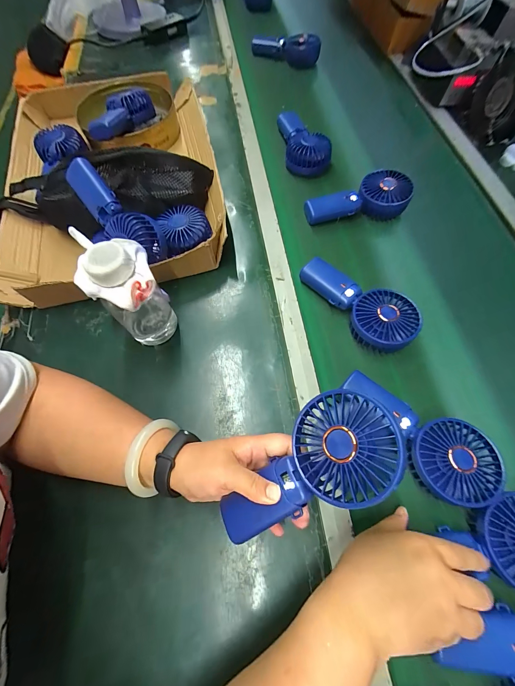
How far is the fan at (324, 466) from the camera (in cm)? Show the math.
Opposite edges: (220, 502), (406, 448)
True span: about 16.9 cm
Span in the image = sqrt((406 - 220)^2 + (502 - 448)^2) = 194 px
Focal length: about 280 px
Distance from the camera = focal length * true span / span in the image = 280 * 16.9 / 194 = 24.4 cm
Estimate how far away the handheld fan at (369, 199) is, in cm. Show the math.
Opposite edges: (305, 201), (412, 195)
True span: about 19.3 cm
Span in the image = sqrt((412 - 305)^2 + (201 - 195)^2) = 107 px
Distance from the camera = focal length * true span / span in the image = 280 * 19.3 / 107 = 50.5 cm
